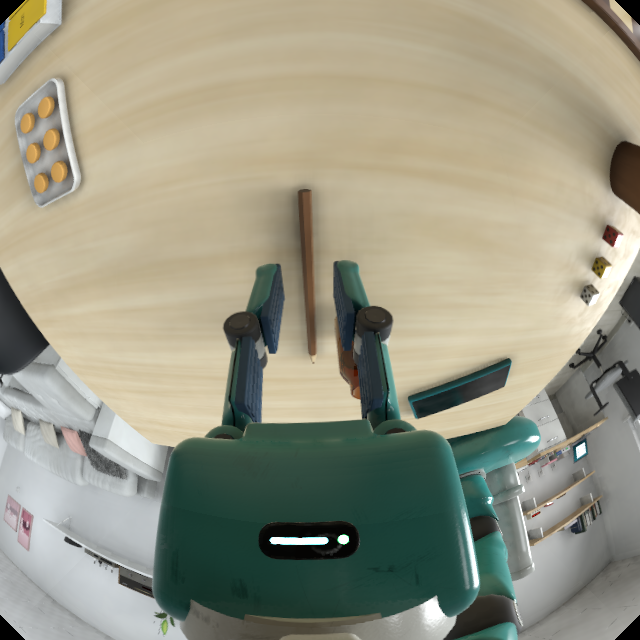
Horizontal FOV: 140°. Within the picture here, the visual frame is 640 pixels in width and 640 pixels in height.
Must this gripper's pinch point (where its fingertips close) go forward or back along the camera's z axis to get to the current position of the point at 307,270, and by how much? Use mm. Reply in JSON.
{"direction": "forward", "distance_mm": 34}

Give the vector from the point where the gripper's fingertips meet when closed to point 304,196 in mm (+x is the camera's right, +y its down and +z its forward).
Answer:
(-2, -56, -1)

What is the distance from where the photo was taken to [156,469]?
1.67m

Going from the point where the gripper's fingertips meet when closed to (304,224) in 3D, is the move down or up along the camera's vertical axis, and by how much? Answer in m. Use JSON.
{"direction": "up", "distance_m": 0.043}

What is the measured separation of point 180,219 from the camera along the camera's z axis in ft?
0.47

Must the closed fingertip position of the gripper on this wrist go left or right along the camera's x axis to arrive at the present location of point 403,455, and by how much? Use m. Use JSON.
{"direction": "right", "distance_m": 0.024}

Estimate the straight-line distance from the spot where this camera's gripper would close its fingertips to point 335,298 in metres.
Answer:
0.01

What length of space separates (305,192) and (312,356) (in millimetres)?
143

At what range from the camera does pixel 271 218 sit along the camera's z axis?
0.493 feet

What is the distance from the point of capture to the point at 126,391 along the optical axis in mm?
292

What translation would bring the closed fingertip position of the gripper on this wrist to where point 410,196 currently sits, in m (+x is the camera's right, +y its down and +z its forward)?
(0.062, -0.063, 0.007)

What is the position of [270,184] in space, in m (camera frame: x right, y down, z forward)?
(-0.028, -0.078, 0.135)

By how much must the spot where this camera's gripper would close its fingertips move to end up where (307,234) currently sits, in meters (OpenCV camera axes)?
(-0.001, -0.039, 0.016)

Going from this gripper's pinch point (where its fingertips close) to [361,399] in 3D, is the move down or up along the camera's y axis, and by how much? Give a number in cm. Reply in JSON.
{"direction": "down", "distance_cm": 4.3}

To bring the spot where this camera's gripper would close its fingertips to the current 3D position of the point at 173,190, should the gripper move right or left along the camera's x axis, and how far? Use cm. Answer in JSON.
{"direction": "left", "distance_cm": 8.4}

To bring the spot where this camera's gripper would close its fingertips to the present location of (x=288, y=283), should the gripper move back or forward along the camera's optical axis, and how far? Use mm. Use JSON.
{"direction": "forward", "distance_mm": 49}

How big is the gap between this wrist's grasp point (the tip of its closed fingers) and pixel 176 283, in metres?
0.11

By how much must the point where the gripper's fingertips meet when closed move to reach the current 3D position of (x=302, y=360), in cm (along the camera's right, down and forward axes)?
(-1.1, 5.1, 11.2)
